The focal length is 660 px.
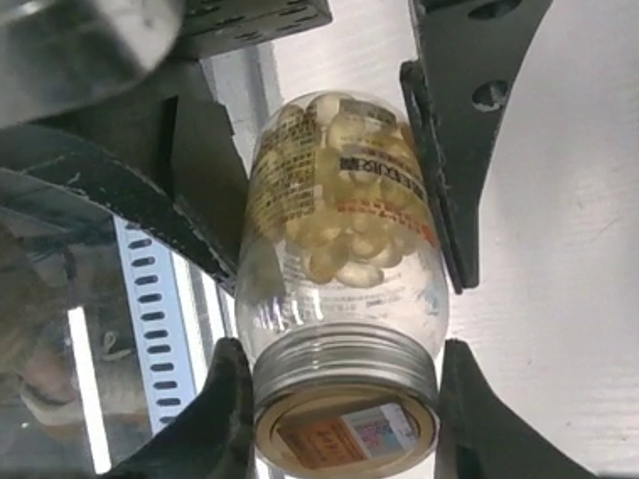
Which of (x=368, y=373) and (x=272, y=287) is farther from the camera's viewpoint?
(x=272, y=287)

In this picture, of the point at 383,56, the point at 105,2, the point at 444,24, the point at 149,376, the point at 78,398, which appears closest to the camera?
the point at 105,2

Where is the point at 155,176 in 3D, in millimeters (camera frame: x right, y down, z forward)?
(-33, -13, 137)

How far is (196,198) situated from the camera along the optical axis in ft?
0.49

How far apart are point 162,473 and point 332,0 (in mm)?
296

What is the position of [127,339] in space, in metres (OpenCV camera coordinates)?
(-0.117, 0.062, 0.408)

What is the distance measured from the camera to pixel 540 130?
0.29 meters

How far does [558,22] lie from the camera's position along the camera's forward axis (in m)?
0.28

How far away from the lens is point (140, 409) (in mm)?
406

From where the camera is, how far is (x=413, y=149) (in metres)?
0.17

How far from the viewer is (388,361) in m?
0.12

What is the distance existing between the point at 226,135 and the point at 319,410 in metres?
0.10

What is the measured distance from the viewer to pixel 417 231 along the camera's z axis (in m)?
0.15

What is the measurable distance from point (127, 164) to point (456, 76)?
63 millimetres

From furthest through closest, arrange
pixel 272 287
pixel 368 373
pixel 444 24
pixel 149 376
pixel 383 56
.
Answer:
pixel 149 376, pixel 383 56, pixel 272 287, pixel 368 373, pixel 444 24

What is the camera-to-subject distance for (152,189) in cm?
13.7

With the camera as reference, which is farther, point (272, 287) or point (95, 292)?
point (95, 292)

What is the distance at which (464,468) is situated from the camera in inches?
3.04

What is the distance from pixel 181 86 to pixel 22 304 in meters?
0.34

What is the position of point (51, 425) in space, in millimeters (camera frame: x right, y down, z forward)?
(-178, 124, 442)

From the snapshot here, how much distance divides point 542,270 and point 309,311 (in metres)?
0.19

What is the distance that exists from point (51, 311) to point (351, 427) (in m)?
0.36

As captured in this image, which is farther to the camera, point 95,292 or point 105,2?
point 95,292
